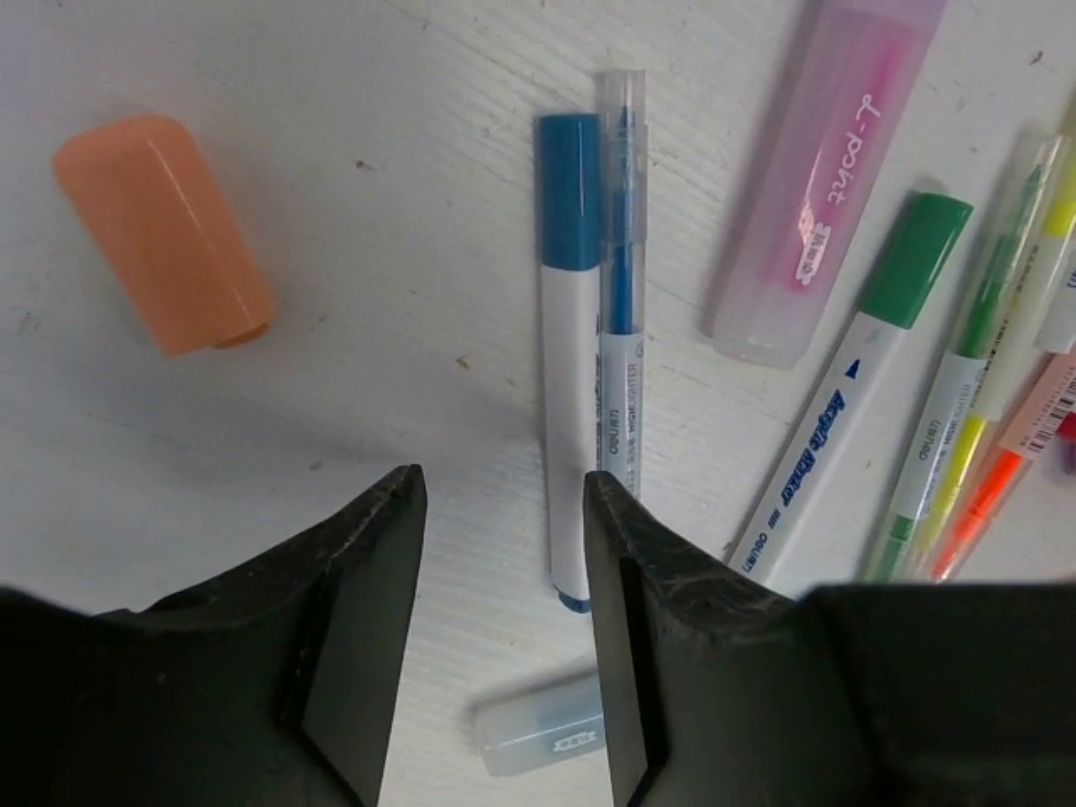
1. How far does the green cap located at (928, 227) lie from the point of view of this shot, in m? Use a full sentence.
The estimated depth of the green cap located at (928, 227) from the camera is 0.151 metres.
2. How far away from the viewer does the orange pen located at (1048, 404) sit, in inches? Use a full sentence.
Measured from the camera, the orange pen located at (1048, 404) is 7.2 inches away.
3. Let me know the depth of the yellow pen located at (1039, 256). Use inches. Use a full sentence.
In camera coordinates, the yellow pen located at (1039, 256) has a depth of 6.4 inches.
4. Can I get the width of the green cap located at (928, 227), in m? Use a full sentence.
Side to side, the width of the green cap located at (928, 227) is about 0.013 metres.
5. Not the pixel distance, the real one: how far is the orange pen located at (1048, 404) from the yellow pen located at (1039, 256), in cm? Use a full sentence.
The estimated distance from the yellow pen located at (1039, 256) to the orange pen located at (1048, 404) is 4.5 centimetres.
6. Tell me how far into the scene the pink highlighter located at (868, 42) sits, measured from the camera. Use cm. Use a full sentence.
From the viewpoint of this photo, the pink highlighter located at (868, 42) is 12.7 centimetres away.
